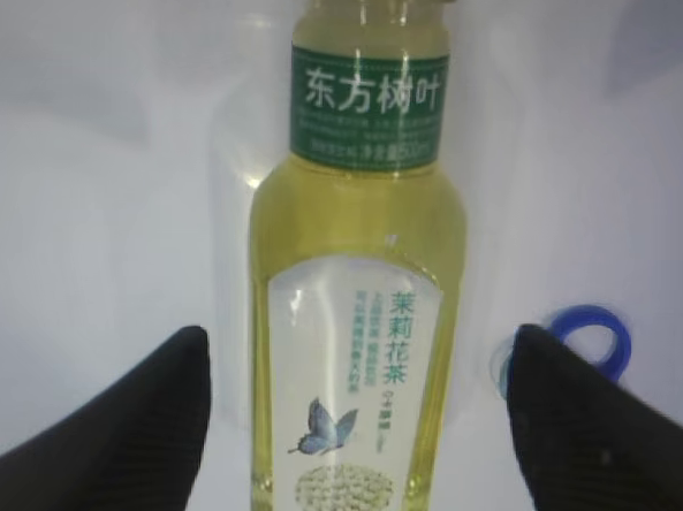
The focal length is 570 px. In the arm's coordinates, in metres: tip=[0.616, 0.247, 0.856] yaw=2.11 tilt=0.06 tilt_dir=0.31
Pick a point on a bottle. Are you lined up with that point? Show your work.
Bottle: at (359, 218)
Where the gripper would land: (359, 304)
Error right in the image ≈ 0.000 m
Error up in the image ≈ 0.021 m
Image right, in the arm's axes = (cos(yaw), sin(yaw)) = (cos(2.11), sin(2.11)) = (-0.513, 0.858)
Image up, in the arm's axes = (-sin(yaw), cos(yaw)) = (-0.858, -0.513)
Move = error right * image right + error up * image up = 0.000 * (-0.513, 0.858) + 0.021 * (-0.858, -0.513) = (-0.018, -0.011) m
Goal = tip + move = (0.616, 0.247) + (-0.018, -0.011) = (0.598, 0.236) m
Length of the move = sqrt((-0.018)^2 + (-0.011)^2) = 0.021 m
Lined up (within 0.02 m)? 0.021 >= 0.02, so no
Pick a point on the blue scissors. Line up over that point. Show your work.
Blue scissors: at (576, 318)
Where the gripper would land: (359, 304)
Error right in the image ≈ 0.082 m
Error up in the image ≈ -0.044 m
Image right, in the arm's axes = (cos(yaw), sin(yaw)) = (cos(2.11), sin(2.11)) = (-0.513, 0.858)
Image up, in the arm's axes = (-sin(yaw), cos(yaw)) = (-0.858, -0.513)
Move = error right * image right + error up * image up = 0.082 * (-0.513, 0.858) + (-0.044) * (-0.858, -0.513) = (-0.004, 0.093) m
Goal = tip + move = (0.616, 0.247) + (-0.004, 0.093) = (0.612, 0.340) m
Length of the move = sqrt((-0.004)^2 + 0.093^2) = 0.093 m
Already lined up (within 0.02 m)? 0.093 >= 0.02, so no
